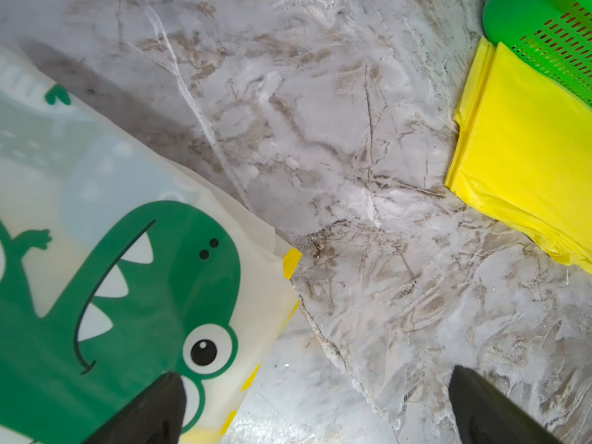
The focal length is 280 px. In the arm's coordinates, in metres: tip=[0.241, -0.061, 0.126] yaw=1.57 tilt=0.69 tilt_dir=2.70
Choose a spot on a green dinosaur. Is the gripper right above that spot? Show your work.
Green dinosaur: at (46, 376)
Going straight down, the gripper lands at: (266, 322)
Gap right in the picture ≈ -0.108 m
Gap up in the picture ≈ -0.009 m
Picture right, in the arm's axes = (cos(yaw), sin(yaw)) = (cos(1.57), sin(1.57)) = (0.001, 1.000)
Picture up, in the arm's axes = (-sin(yaw), cos(yaw)) = (-1.000, 0.001)
Move = gap right × picture right + gap up × picture up = -0.108 × (0.001, 1.000) + (-0.009) × (-1.000, 0.001) = (0.009, -0.108) m
Goal = tip + move = (0.241, -0.061) + (0.009, -0.108) = (0.250, -0.169) m
Length of the move = √(0.009² + (-0.108)²) = 0.108 m
Lined up (within 0.02 m)? 0.108 ≥ 0.02, so no
